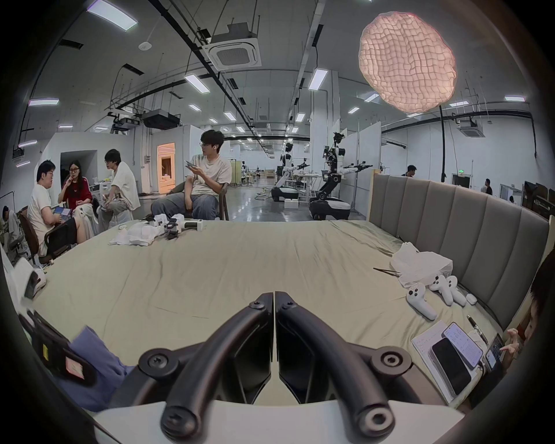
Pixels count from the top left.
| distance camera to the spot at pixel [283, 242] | 0.77 metres |
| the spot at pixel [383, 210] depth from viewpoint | 0.91 metres |
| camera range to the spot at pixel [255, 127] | 7.03 metres |
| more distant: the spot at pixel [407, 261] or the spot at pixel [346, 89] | the spot at pixel [346, 89] |
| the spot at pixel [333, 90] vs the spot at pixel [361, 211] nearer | the spot at pixel [361, 211] |
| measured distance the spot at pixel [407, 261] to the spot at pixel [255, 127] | 8.21 metres |
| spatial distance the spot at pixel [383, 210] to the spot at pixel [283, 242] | 0.68 metres |
